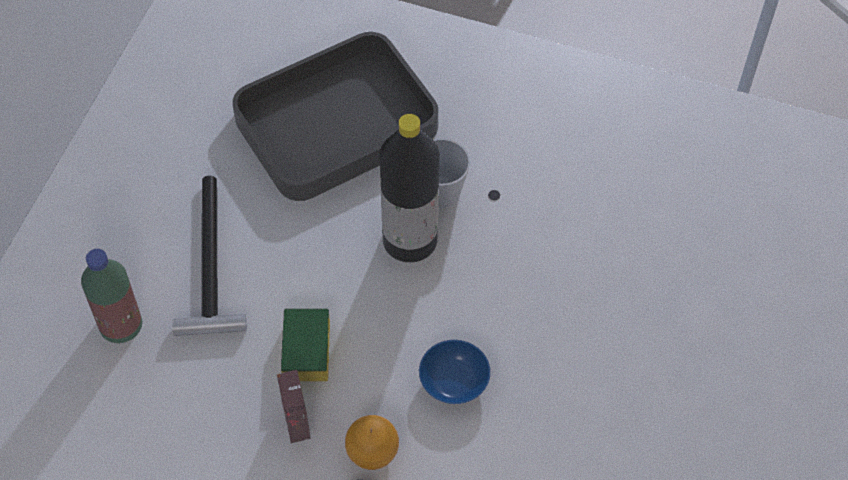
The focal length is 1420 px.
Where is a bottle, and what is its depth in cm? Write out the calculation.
Pixel: (409, 192)
Endpoints: (381, 188), (438, 188)
Size in the image = 438 - 381 = 57 px
Actual size: about 8.4 cm
Depth = focal length * actual size / size in the image = 1420 * 8.4 / 57 = 209.3 cm
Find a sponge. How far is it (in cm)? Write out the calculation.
Pixel: (306, 343)
Endpoints: (305, 308), (305, 381)
Size in the image = 381 - 308 = 73 px
Actual size: about 11.2 cm
Depth = focal length * actual size / size in the image = 1420 * 11.2 / 73 = 217.9 cm
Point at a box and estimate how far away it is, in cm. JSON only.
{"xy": [293, 406], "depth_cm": 201.7}
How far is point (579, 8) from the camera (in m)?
3.398
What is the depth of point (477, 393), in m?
2.103
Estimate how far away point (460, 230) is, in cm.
228.0
